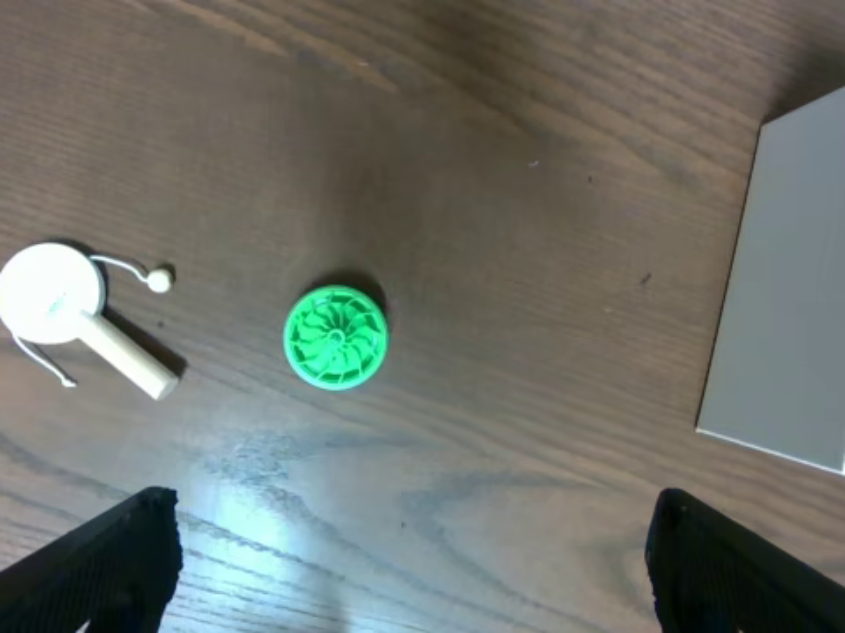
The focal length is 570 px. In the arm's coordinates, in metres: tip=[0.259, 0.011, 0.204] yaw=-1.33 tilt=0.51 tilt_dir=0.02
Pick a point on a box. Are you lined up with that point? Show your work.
Box: pixel (794, 343)
Spot straight below the gripper: (352, 394)
Offset right in the image ~ 0.209 m
Offset up in the image ~ 0.030 m
Image right, in the arm's axes = (cos(yaw), sin(yaw)) = (cos(-1.33), sin(-1.33)) = (0.238, -0.971)
Image up, in the arm's axes = (-sin(yaw), cos(yaw)) = (0.971, 0.238)
Move = offset right * image right + offset up * image up = 0.209 * (0.238, -0.971) + 0.030 * (0.971, 0.238) = (0.079, -0.196) m
Goal = tip + move = (0.259, 0.011) + (0.079, -0.196) = (0.338, -0.185) m
Length of the move = sqrt(0.079**2 + (-0.196)**2) = 0.211 m
Lined up (within 0.02 m)? 0.211 >= 0.02, so no
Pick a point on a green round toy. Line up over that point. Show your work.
Green round toy: pixel (337, 336)
Spot straight below the gripper: (352, 394)
Offset right in the image ~ -0.009 m
Offset up in the image ~ 0.031 m
Image right, in the arm's axes = (cos(yaw), sin(yaw)) = (cos(-1.33), sin(-1.33)) = (0.238, -0.971)
Image up, in the arm's axes = (-sin(yaw), cos(yaw)) = (0.971, 0.238)
Move = offset right * image right + offset up * image up = -0.009 * (0.238, -0.971) + 0.031 * (0.971, 0.238) = (0.028, 0.016) m
Goal = tip + move = (0.259, 0.011) + (0.028, 0.016) = (0.287, 0.027) m
Length of the move = sqrt(0.028**2 + 0.016**2) = 0.032 m
Lined up before the move (within 0.02 m)? 0.032 >= 0.02, so no
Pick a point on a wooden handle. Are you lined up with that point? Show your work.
Wooden handle: pixel (102, 336)
Spot straight below the gripper: (352, 394)
Offset right in the image ~ -0.125 m
Offset up in the image ~ 0.030 m
Image right, in the arm's axes = (cos(yaw), sin(yaw)) = (cos(-1.33), sin(-1.33)) = (0.238, -0.971)
Image up, in the arm's axes = (-sin(yaw), cos(yaw)) = (0.971, 0.238)
Move = offset right * image right + offset up * image up = -0.125 * (0.238, -0.971) + 0.030 * (0.971, 0.238) = (-0.001, 0.129) m
Goal = tip + move = (0.259, 0.011) + (-0.001, 0.129) = (0.258, 0.140) m
Length of the move = sqrt((-0.001)**2 + 0.129**2) = 0.129 m
Lined up (within 0.02 m)? 0.129 >= 0.02, so no
